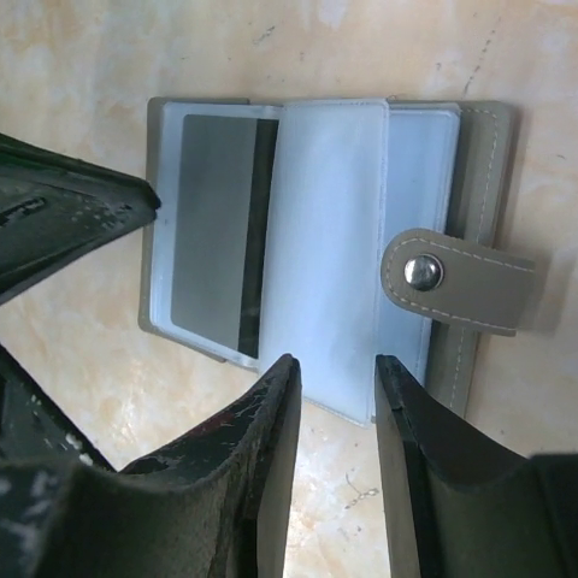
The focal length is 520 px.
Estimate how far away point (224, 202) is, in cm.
19.6
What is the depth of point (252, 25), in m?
0.20
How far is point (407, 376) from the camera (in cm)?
12.3
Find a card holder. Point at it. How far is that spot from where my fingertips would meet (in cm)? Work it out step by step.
Where the fingertips would meet: at (339, 364), depth ≈ 14.9 cm
Card holder: at (298, 183), depth ≈ 17.1 cm
Forward = object depth - fingertip depth = 17.1 - 14.9 = 2.2 cm
Right of the fingertips ≈ -1.4 cm
Down from the fingertips ≈ -5.6 cm
Total distance = √(forward² + right² + down²) = √(2.2² + (-1.4)² + (-5.6)²) = 6.2 cm
